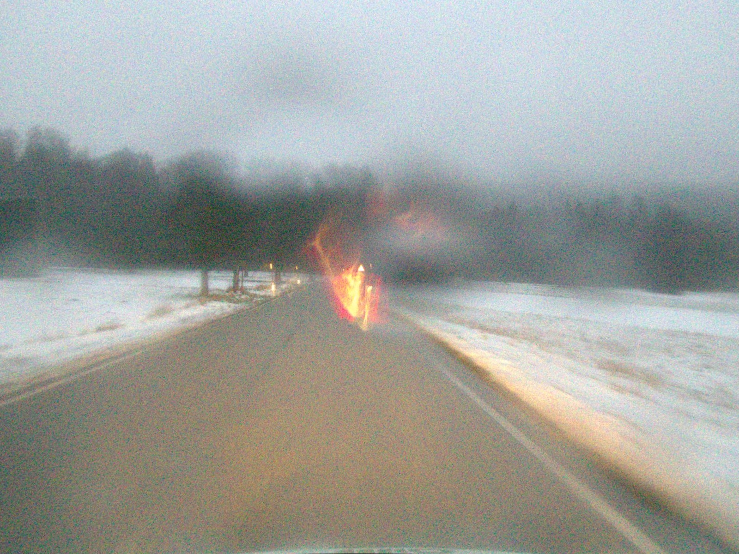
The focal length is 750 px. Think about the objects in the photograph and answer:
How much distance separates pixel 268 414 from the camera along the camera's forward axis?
8219 millimetres

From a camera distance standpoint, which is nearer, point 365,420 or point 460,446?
point 460,446

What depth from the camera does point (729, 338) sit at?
32.5 meters

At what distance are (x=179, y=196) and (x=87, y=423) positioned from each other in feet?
112

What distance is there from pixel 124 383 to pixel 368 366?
159 inches

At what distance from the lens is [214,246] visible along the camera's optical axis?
43132 millimetres

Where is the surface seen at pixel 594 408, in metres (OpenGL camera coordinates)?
(2.70, -1.51, -9.04)

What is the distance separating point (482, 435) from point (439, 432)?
45cm

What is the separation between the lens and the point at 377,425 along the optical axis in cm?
781

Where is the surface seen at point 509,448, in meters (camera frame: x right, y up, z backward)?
(1.28, -1.49, -6.86)

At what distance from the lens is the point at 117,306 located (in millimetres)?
32432

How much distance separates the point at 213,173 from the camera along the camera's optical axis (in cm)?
3991

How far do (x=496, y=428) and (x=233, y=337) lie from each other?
38.4 ft

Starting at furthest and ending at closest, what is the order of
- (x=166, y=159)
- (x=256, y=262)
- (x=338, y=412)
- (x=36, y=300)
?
(x=256, y=262)
(x=166, y=159)
(x=36, y=300)
(x=338, y=412)

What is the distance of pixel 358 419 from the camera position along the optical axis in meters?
8.09

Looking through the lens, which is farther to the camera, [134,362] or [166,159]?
[166,159]

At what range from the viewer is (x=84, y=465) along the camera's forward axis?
6138 millimetres

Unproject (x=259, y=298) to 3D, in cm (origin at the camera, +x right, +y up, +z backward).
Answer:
(-783, -144, -5297)

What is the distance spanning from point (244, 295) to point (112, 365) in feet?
125

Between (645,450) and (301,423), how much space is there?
11.0 feet

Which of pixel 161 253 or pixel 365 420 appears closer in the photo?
pixel 365 420

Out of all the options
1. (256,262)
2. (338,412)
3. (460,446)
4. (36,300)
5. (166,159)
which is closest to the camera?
(460,446)

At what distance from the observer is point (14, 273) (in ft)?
47.3
